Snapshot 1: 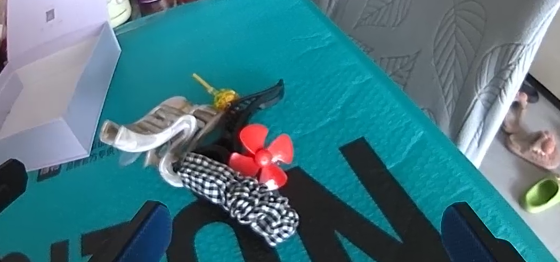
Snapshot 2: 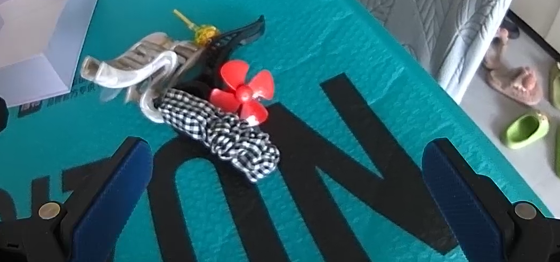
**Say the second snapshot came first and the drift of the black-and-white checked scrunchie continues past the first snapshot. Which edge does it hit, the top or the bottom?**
The bottom

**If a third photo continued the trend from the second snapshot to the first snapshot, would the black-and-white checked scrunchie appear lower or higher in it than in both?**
Lower

